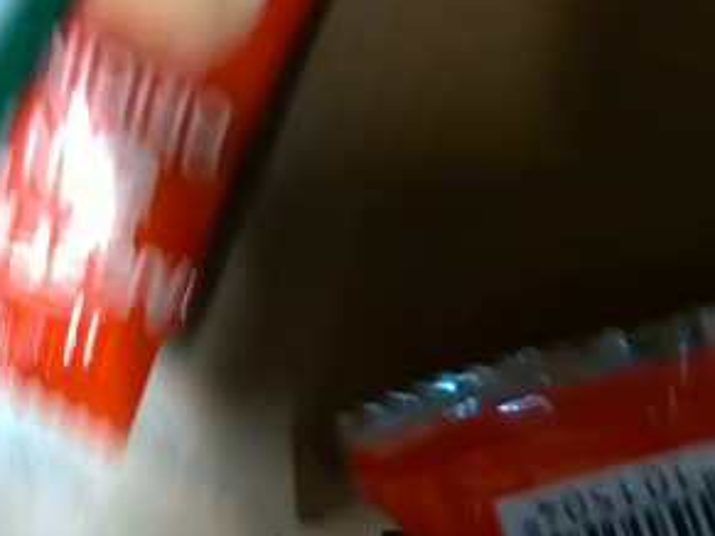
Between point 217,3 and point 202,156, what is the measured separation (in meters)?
0.014

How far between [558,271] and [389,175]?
2.4cm

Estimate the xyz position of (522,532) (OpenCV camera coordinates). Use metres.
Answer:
(0.019, 0.031, 0.092)

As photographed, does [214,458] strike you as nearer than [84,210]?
No

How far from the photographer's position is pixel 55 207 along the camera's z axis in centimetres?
7.7

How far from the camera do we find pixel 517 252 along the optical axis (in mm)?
96

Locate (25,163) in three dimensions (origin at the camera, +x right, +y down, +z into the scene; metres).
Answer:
(-0.032, -0.010, 0.075)

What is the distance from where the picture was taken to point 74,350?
83 millimetres

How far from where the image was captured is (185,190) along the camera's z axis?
0.261ft

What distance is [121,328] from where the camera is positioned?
0.083m

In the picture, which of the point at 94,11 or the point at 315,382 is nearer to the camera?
the point at 94,11

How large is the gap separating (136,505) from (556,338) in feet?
0.191

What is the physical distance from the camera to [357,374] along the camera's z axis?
0.099m

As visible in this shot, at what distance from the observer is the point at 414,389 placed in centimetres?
10.0

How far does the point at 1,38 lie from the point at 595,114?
62 mm

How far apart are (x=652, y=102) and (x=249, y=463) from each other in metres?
0.065

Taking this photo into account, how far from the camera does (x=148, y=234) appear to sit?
80mm

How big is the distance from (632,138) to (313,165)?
0.036 m

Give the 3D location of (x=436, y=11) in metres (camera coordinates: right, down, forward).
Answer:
(0.008, -0.027, 0.086)

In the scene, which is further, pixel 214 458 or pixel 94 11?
pixel 214 458

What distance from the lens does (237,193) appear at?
0.297 ft
